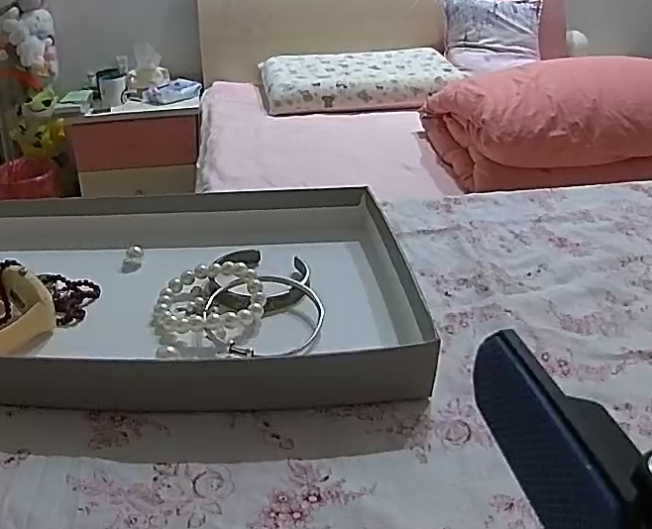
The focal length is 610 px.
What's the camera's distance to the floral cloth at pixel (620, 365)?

around 0.311 meters

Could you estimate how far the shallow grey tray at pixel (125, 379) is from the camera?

around 0.271 meters

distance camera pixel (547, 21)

around 2.196 meters

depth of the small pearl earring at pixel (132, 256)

around 0.414 meters

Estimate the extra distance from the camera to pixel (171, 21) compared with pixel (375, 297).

around 1.698 meters

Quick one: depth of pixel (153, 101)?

around 1.952 meters

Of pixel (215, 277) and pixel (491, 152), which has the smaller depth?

pixel (215, 277)

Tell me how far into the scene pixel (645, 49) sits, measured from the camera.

around 2.414 meters

